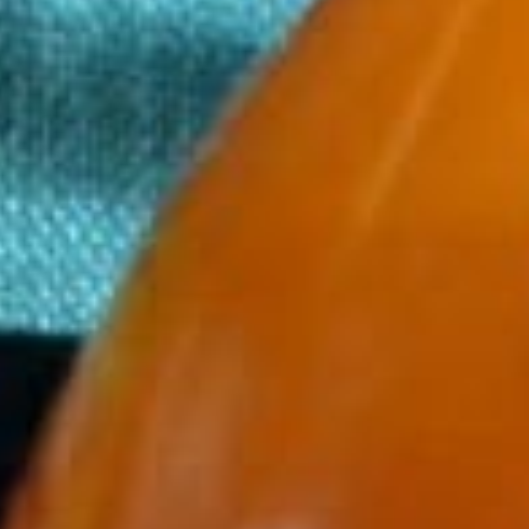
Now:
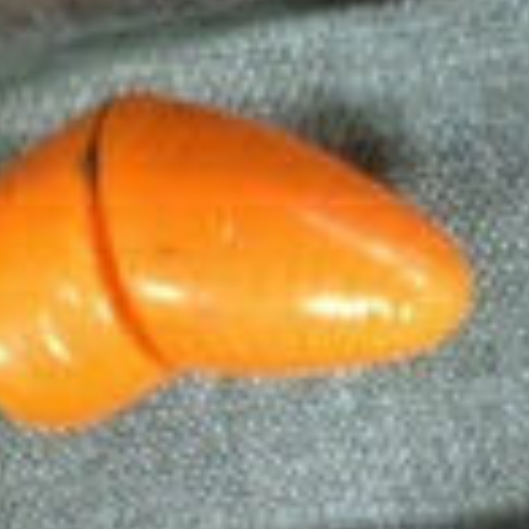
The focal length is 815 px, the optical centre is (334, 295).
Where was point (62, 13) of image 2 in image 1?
out of view
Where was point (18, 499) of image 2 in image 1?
out of view
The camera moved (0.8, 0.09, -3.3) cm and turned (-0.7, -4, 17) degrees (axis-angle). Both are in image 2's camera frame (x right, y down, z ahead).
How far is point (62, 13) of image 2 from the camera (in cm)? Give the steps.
Same point in image 1: out of view, so can't triangulate
Estimated depth ≈ 11.0 cm
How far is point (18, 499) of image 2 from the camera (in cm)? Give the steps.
Same point in image 1: out of view, so can't triangulate
Estimated depth ≈ 13.1 cm
